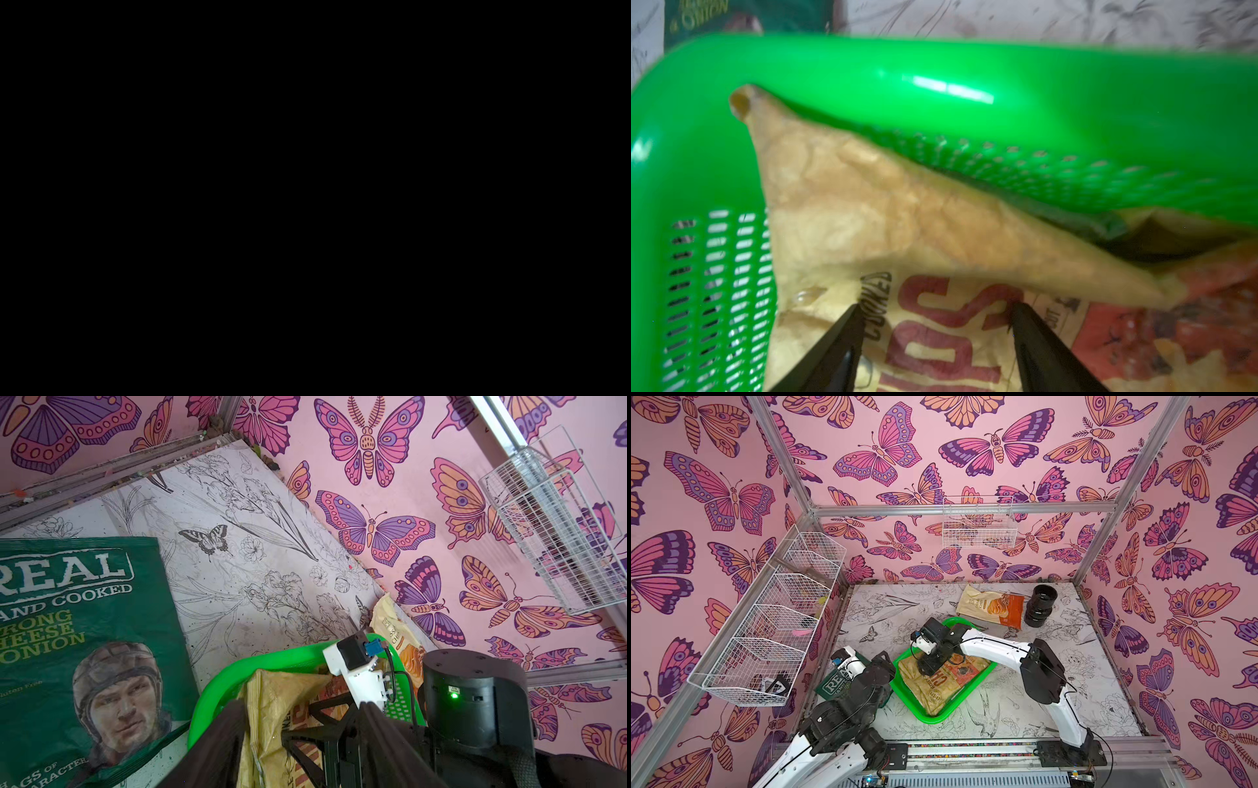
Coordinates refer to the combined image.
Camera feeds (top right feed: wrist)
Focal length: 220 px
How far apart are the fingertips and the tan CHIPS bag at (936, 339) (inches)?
0.5 inches.
